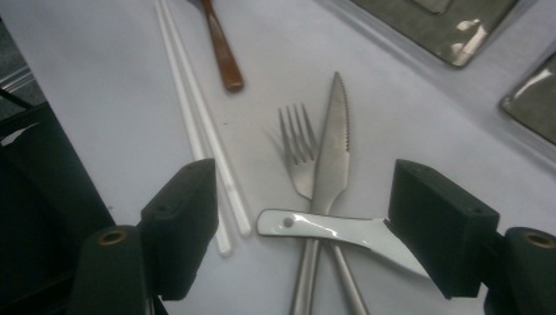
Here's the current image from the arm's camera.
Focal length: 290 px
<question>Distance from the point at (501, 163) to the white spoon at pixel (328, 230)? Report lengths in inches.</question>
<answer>5.3</answer>
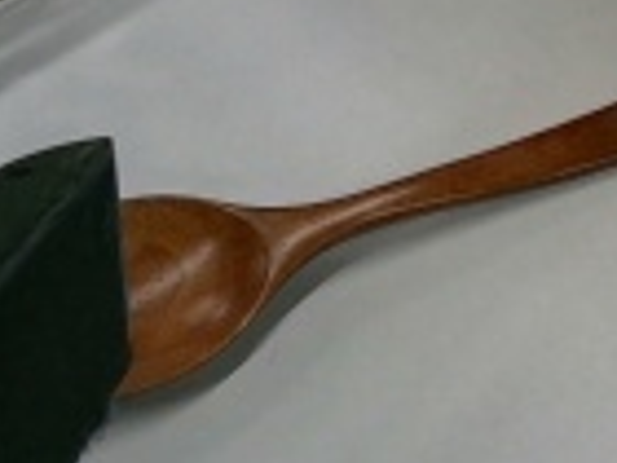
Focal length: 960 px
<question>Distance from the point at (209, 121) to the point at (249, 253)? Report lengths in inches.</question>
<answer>1.7</answer>
